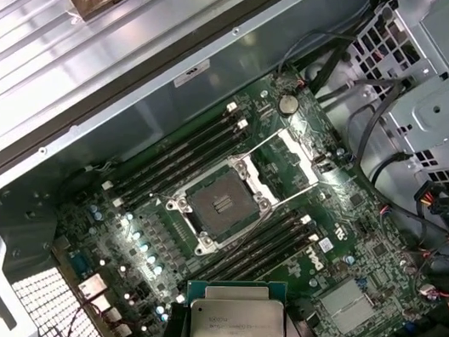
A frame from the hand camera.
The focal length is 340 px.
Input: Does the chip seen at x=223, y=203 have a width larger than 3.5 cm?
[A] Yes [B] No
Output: [A]
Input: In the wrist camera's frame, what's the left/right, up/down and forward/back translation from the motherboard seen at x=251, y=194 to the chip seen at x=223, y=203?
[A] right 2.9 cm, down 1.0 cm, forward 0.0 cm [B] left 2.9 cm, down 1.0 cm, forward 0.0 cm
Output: [B]
